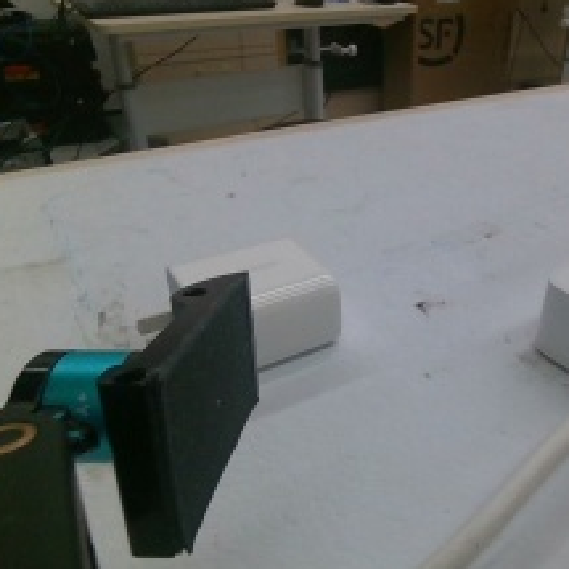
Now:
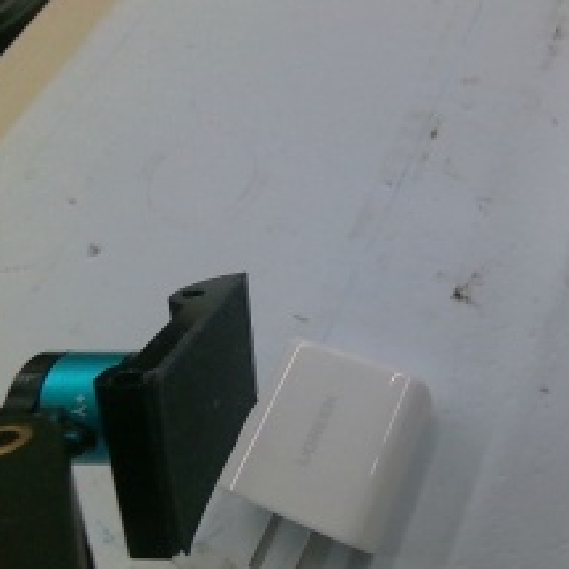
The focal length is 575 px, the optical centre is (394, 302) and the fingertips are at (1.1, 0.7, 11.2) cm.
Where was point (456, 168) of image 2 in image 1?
[486, 254]
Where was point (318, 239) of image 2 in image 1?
[360, 244]
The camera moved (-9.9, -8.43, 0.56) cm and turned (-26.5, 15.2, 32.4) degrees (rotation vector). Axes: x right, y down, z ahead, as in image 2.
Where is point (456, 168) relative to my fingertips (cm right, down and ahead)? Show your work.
In image 1: (486, 254)
Lens distortion: small
Without the rotation = (486, 254) rotated by (26.5, -15.2, -32.4) degrees = (209, -39)
Shift in x = 209 - 456 = -247 px
Pixels from centre = 209 - 394 = -185 px
Depth = (focal length * move right - pixels from centre * move ahead) / shift = (575 * (-9.9) - (-185) * 0.56) / (-247) = (-5692.5 - (-103.6)) / (-247) = -5588.9 / (-247) = 22.6 cm
Right of the camera = (x - centre x) * depth / focal length = (456 - 394) * 22.6 / 575 = 2.4 cm
Down from the camera = (y - centre y) * depth / focal length = (168 - 302) * 22.6 / 575 = -5.3 cm
Offset = (right, down, depth) - fingertips = (2.4, -5.3, 22.6) - (1.1, 0.7, 11.2) = (1.3, -6.0, 11.4) cm
Would closing now pinch that exact spot? no
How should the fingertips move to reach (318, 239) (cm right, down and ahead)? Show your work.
In image 1: (360, 244)
Lens distortion: small
Without the rotation = (360, 244) rotated by (26.5, -15.2, -32.4) degrees = (69, 26)
Shift in x = 69 - 318 = -249 px
Pixels from centre = 69 - 394 = -325 px
Depth = (focal length * move right - pixels from centre * move ahead) / shift = (575 * (-9.9) - (-325) * 0.56) / (-249) = (-5692.5 - (-182)) / (-249) = -5510.5 / (-249) = 22.1 cm
Right of the camera = (x - centre x) * depth / focal length = (318 - 394) * 22.1 / 575 = -2.9 cm
Down from the camera = (y - centre y) * depth / focal length = (239 - 302) * 22.1 / 575 = -2.4 cm
Offset = (right, down, depth) - fingertips = (-2.9, -2.4, 22.1) - (1.1, 0.7, 11.2) = (-4.0, -3.1, 10.9) cm
Would closing now pinch that exact spot? no
